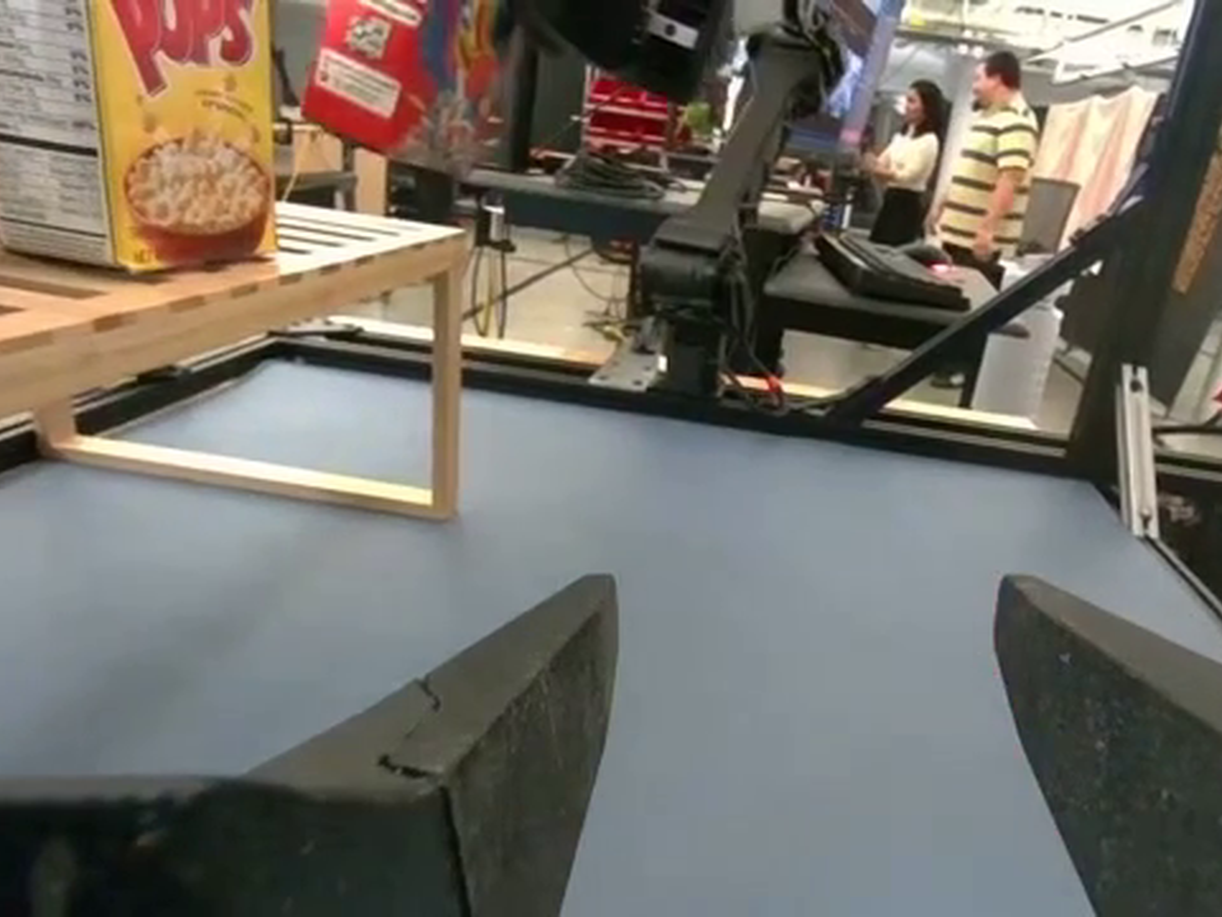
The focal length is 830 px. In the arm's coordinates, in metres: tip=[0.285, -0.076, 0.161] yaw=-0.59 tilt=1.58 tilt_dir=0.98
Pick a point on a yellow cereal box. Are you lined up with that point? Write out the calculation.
Yellow cereal box: pixel (120, 80)
Going straight down, the gripper lands: below the picture
Error right in the picture ≈ -0.194 m
Error up in the picture ≈ 0.154 m
Picture right, in the arm's axes = (cos(yaw), sin(yaw)) = (cos(-0.59), sin(-0.59)) = (0.831, -0.556)
Picture up, in the arm's axes = (-sin(yaw), cos(yaw)) = (0.556, 0.831)
Move = error right × picture right + error up × picture up = -0.194 × (0.831, -0.556) + 0.154 × (0.556, 0.831) = (-0.076, 0.236) m
New position = tip + move = (0.285, -0.076) + (-0.076, 0.236) = (0.209, 0.160) m
Distance to move = √((-0.076)² + 0.236²) = 0.248 m
Lined up (within 0.02 m)? 0.248 ≥ 0.02, so no
